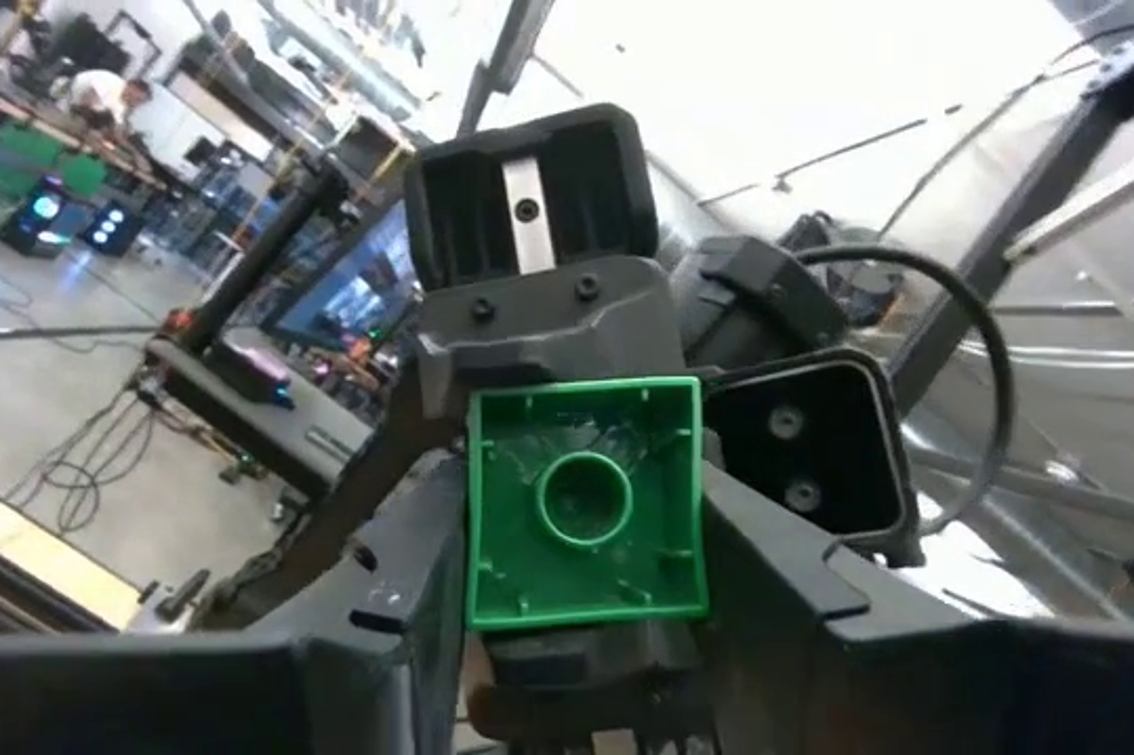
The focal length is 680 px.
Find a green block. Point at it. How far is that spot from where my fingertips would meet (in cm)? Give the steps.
Where the fingertips would meet: pixel (559, 502), depth ≈ 11.0 cm
Green block: pixel (585, 446), depth ≈ 9.7 cm
Ahead = object depth − fingertip depth = 9.7 − 11.0 = -1.3 cm
Right of the fingertips ≈ 0.3 cm
Down from the fingertips ≈ -1.0 cm
Total distance = √(ahead² + right² + down²) = √((-1.3)² + 0.3² + (-1.0)²) = 1.7 cm
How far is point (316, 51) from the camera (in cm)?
465.9
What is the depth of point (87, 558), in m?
0.711
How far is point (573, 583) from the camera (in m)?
0.094
